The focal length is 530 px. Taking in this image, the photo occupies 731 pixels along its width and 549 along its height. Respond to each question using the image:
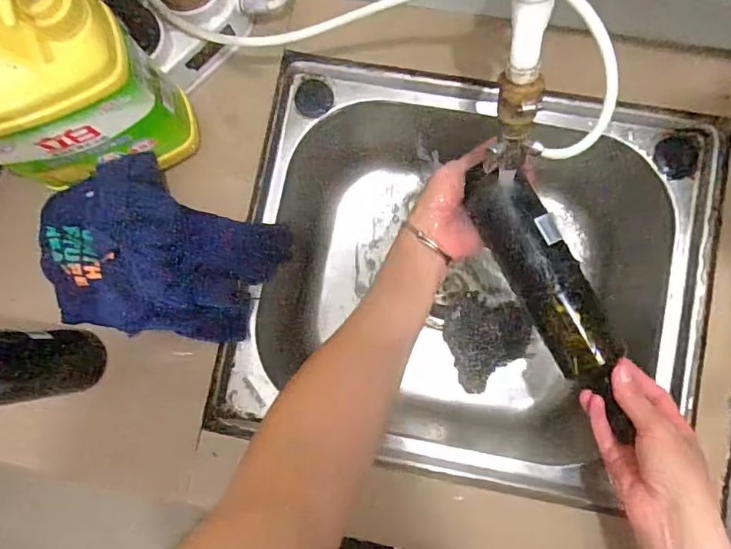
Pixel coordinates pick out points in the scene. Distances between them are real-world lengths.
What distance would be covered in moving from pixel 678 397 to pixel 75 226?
567mm

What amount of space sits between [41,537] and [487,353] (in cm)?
48.3

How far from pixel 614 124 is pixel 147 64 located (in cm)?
42.7

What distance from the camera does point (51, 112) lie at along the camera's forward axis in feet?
1.173

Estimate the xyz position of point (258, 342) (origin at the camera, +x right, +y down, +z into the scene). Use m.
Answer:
(-0.107, 0.068, 0.529)

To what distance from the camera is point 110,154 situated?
434 mm

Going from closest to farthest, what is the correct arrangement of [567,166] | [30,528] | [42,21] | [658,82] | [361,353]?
[42,21], [361,353], [30,528], [658,82], [567,166]

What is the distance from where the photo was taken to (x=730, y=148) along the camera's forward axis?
1.604 feet

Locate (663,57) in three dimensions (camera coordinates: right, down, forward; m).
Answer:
(0.281, -0.205, 0.495)

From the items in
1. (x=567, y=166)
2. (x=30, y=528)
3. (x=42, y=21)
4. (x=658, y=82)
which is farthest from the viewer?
(x=567, y=166)

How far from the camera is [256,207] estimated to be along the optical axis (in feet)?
1.706

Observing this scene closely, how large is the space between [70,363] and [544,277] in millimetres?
416

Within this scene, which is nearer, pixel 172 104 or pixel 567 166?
pixel 172 104

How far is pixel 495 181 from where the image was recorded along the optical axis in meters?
0.458

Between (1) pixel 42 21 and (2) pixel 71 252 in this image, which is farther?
(2) pixel 71 252

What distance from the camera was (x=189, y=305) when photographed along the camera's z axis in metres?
0.499

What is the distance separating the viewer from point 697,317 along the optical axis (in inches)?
19.12

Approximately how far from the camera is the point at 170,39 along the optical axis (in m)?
0.474

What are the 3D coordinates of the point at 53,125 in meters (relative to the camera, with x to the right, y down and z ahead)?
(-0.222, -0.106, 0.378)

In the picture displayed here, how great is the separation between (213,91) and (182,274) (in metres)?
0.181

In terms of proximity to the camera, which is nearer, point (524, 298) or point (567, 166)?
point (524, 298)

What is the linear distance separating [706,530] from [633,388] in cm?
10.9

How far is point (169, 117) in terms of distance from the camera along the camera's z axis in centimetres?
44.3
